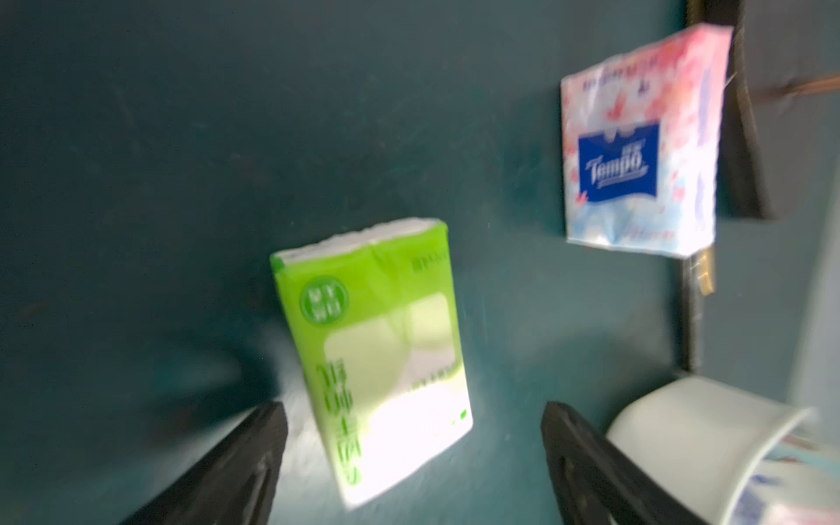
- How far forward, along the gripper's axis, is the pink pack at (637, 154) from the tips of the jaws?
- About 5.6 centimetres along the axis.
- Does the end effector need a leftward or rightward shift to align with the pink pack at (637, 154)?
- Right, no doubt.
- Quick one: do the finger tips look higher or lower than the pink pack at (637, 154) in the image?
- The finger tips are lower in the image.
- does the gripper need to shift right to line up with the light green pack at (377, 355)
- no
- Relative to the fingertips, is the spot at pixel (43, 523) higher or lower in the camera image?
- In the camera image, the spot at pixel (43, 523) appears lower than the fingertips.
